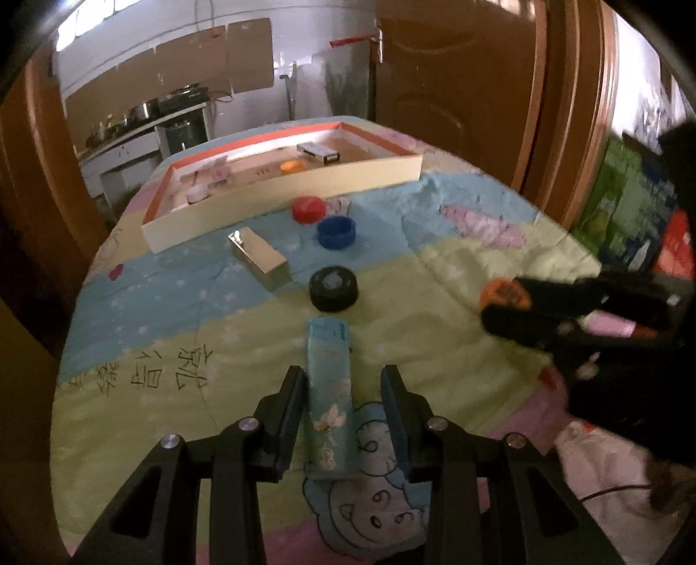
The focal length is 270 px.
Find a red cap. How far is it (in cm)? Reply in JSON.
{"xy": [308, 209], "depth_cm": 22.1}
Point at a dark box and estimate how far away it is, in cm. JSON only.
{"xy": [317, 151], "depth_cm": 31.8}
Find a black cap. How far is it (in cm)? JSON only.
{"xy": [333, 288], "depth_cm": 15.7}
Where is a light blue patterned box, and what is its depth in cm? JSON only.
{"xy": [328, 390], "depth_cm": 11.5}
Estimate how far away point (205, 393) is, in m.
0.123
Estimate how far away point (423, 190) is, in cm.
26.8
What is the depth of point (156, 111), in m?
1.017
